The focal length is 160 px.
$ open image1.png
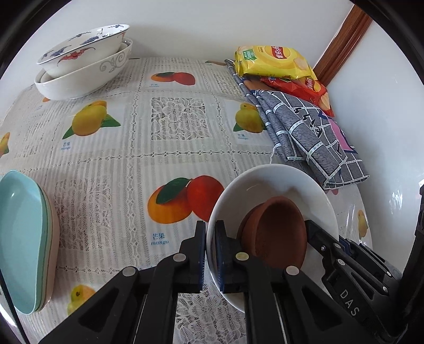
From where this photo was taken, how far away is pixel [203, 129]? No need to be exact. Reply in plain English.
8 inches, roughly.
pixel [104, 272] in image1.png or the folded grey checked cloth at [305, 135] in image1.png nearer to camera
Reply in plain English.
Going with pixel [104, 272] in image1.png.
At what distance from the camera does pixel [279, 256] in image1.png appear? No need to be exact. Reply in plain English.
Somewhere near 5 inches.
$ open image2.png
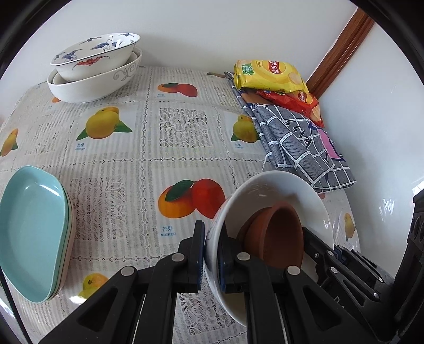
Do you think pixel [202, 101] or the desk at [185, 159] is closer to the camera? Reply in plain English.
The desk at [185, 159] is closer to the camera.
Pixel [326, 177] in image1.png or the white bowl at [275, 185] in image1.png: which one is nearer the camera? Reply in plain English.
It looks like the white bowl at [275, 185] in image1.png is nearer.
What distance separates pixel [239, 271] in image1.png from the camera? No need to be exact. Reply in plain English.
Approximately 3 inches.
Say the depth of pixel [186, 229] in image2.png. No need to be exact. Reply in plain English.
I'd estimate 7 inches.
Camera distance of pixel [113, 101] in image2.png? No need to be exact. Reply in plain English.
9 inches or so.
